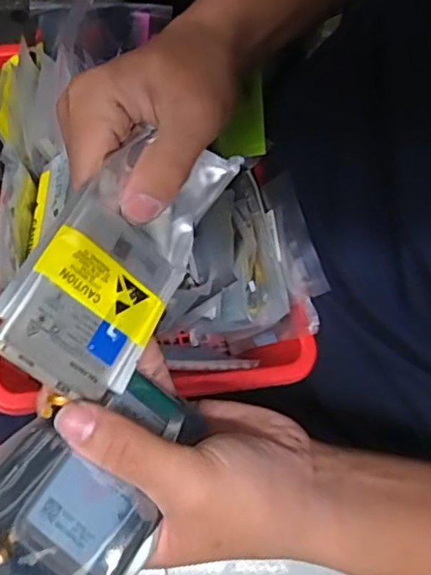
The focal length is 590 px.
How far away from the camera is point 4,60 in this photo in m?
0.403

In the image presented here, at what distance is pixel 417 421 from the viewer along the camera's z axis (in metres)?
0.409

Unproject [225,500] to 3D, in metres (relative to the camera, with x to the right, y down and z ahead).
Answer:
(0.002, 0.085, 0.246)

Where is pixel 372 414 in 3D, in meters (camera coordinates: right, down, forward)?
(0.103, 0.086, 0.431)

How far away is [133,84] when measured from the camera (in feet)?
0.857

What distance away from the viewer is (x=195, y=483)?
0.245 meters

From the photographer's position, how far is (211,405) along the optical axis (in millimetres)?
312

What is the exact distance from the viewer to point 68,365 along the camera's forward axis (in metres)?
0.254

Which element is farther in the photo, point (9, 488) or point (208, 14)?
point (208, 14)

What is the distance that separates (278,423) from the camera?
301 mm

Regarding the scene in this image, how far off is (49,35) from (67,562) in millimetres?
327

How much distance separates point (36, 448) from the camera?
0.827 feet

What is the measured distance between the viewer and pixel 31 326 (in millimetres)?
240

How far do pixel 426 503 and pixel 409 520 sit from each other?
0.057ft

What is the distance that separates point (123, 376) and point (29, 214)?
6.03 inches

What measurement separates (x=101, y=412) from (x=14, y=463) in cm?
4.3

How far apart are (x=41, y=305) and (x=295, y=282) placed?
0.181 m

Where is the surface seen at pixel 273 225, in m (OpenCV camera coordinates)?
(0.035, -0.042, 0.392)

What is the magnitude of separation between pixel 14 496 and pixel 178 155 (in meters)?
0.163
